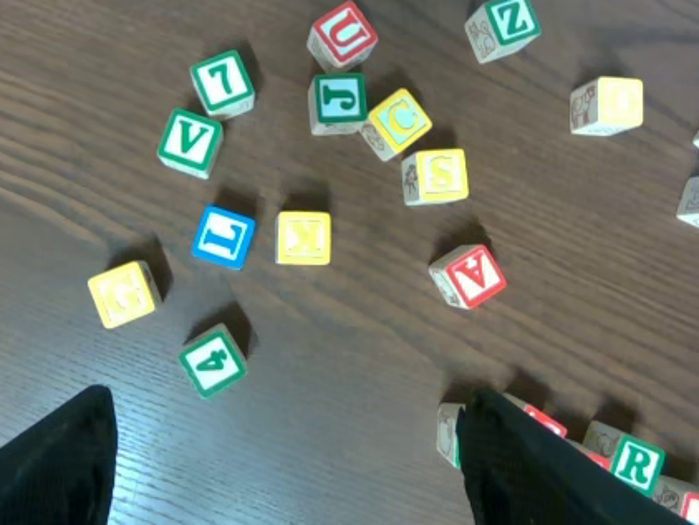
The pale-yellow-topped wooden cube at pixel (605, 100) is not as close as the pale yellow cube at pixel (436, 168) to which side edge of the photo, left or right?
left
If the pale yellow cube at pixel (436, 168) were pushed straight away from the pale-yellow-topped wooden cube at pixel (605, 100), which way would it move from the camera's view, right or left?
left
